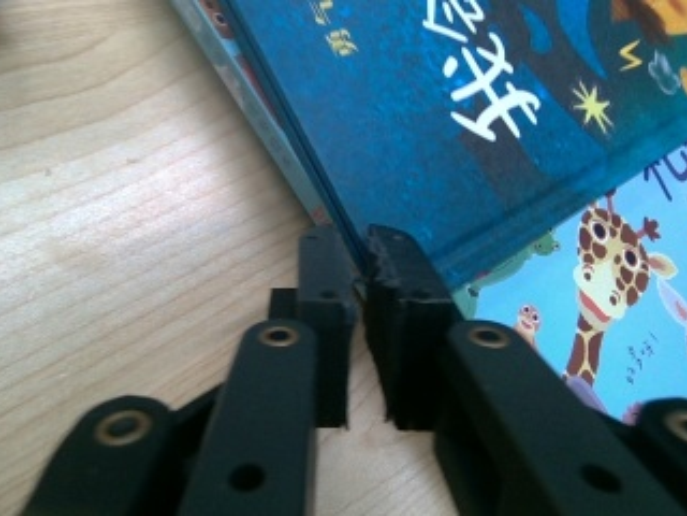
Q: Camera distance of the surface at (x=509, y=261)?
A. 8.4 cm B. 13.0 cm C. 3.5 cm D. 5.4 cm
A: B
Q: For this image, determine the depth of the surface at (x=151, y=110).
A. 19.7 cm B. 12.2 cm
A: B
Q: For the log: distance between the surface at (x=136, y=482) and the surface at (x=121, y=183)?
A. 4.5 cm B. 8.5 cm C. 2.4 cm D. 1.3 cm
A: B
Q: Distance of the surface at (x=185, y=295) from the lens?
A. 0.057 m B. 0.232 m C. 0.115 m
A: C
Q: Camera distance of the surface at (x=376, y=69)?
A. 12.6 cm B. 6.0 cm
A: A
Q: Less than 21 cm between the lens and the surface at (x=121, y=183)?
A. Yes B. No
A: A
